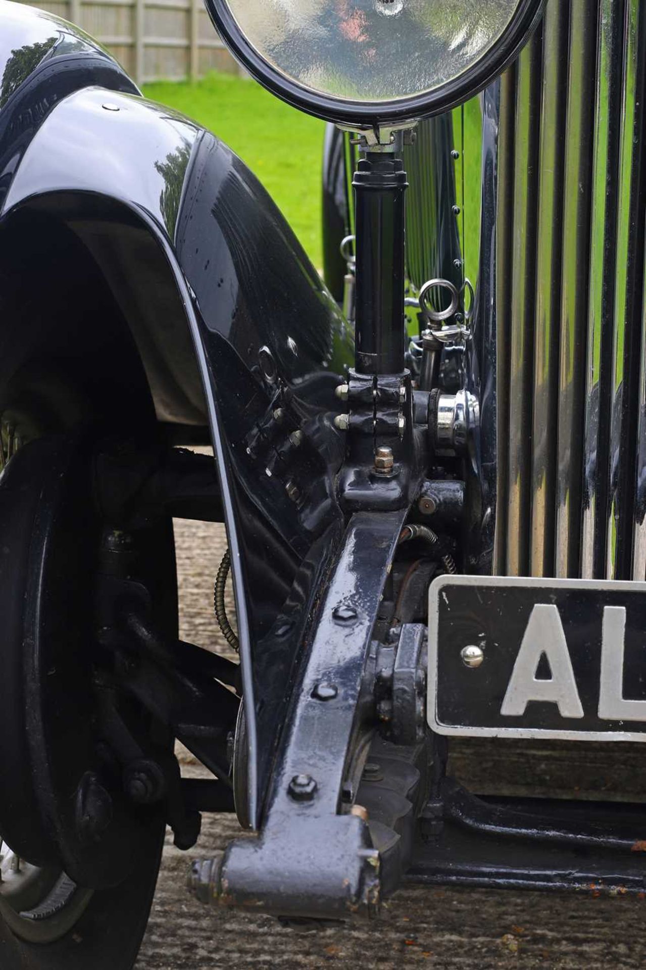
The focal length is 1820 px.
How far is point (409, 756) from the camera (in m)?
1.360
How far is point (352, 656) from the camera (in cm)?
132.5
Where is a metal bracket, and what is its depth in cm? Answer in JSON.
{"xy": [318, 761], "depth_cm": 126.1}
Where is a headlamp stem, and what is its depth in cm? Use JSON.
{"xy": [379, 259], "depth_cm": 143.3}
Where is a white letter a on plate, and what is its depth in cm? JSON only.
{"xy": [529, 663], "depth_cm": 134.4}
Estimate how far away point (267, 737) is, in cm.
127.7
